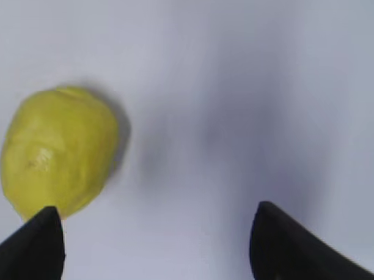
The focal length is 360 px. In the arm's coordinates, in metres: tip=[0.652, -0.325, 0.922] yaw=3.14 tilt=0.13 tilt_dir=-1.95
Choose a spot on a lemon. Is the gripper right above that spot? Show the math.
Lemon: pixel (58, 151)
Spot straight below the gripper: (146, 141)
Offset right in the picture ≈ -0.045 m
Offset up in the picture ≈ 0.011 m, ignoring height (the point only appears below the landing spot because of the viewpoint)
Picture right, in the arm's axes = (cos(yaw), sin(yaw)) = (cos(3.14), sin(3.14)) = (-1.000, 0.002)
Picture up, in the arm's axes = (-sin(yaw), cos(yaw)) = (-0.002, -1.000)
Move = offset right · picture right + offset up · picture up = -0.045 · (-1.000, 0.002) + 0.011 · (-0.002, -1.000) = (0.045, -0.011) m
New position = tip + move = (0.652, -0.325) + (0.045, -0.011) = (0.697, -0.336) m
Length of the move = √(0.045² + (-0.011)²) = 0.046 m
Lined up (within 0.02 m)? 0.046 ≥ 0.02, so no
